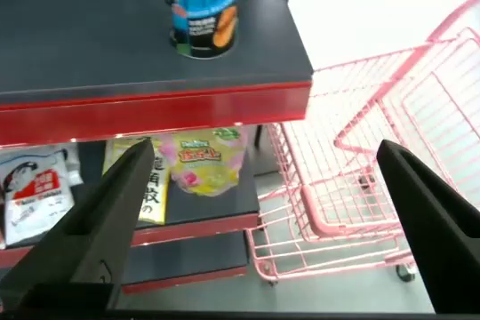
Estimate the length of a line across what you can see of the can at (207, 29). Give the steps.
Real span ≈ 5.4 cm
Opposite edges: (172, 29), (236, 29)
Span in the image = 236 - 172 = 64 px
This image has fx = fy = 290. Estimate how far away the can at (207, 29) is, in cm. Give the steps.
Depth = focal length × real span / span in the image = 290 × 5.4 / 64 = 24.5 cm
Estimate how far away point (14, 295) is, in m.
0.061
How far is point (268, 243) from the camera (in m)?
1.101
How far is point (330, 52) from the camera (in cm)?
187.1
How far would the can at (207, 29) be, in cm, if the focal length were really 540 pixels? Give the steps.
Depth = focal length × real span / span in the image = 540 × 5.4 / 64 = 45.6 cm
